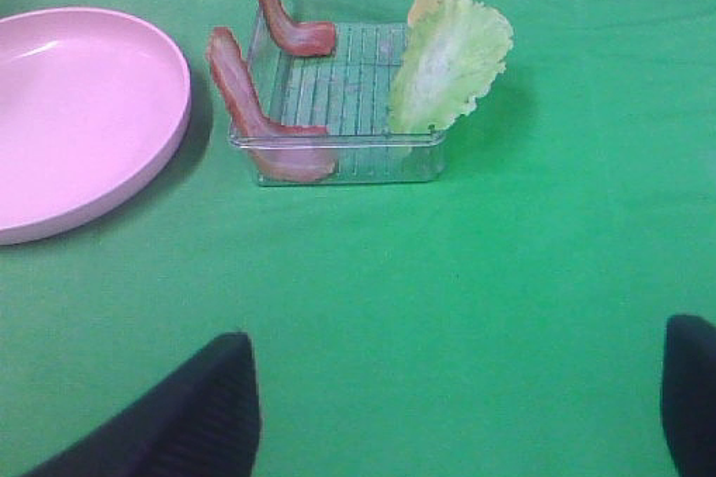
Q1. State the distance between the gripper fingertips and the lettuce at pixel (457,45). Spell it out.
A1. three hundred fifty-two millimetres

